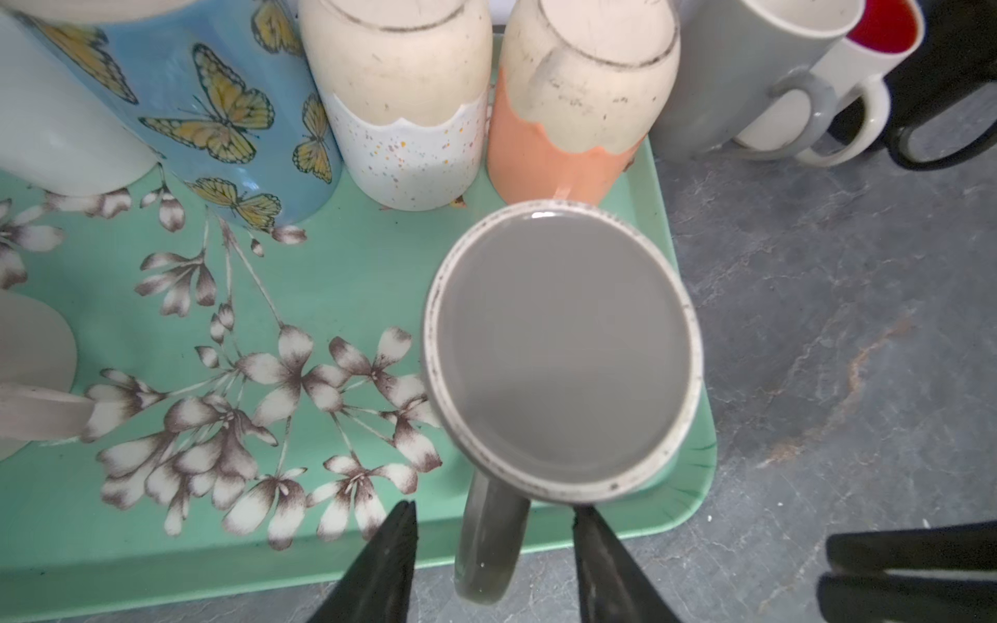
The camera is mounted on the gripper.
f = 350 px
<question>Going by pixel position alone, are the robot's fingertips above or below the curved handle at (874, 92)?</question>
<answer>The robot's fingertips appear below the curved handle at (874, 92) in the photo.</answer>
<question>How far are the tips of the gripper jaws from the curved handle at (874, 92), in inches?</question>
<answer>My estimate: 12.4 in.</answer>
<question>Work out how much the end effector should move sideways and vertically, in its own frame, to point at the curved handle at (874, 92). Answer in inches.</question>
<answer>You'd move 9.1 in to the right and 4.2 in up.</answer>
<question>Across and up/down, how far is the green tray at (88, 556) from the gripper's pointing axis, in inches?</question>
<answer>The alignment correction needed for the green tray at (88, 556) in the end effector's frame is 7.2 in to the left and 2.8 in down.</answer>
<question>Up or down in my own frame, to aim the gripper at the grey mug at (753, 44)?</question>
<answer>In gripper coordinates, the vertical direction toward the grey mug at (753, 44) is up.</answer>
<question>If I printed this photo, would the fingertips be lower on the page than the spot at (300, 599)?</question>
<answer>No.</answer>
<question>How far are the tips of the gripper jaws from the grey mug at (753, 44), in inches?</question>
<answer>My estimate: 9.2 in.</answer>
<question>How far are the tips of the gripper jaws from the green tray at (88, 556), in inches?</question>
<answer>My estimate: 7.8 in.</answer>
